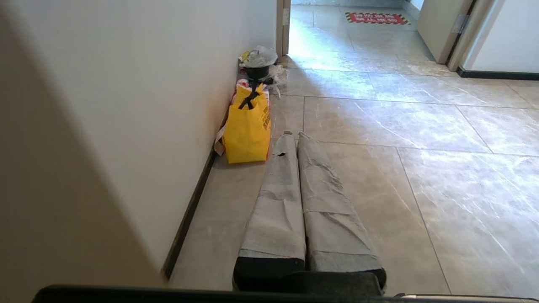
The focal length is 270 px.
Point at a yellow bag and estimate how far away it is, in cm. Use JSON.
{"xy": [247, 129], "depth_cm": 100.1}
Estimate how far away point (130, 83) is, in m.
0.552
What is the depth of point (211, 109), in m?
1.099
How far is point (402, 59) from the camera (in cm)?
200.7
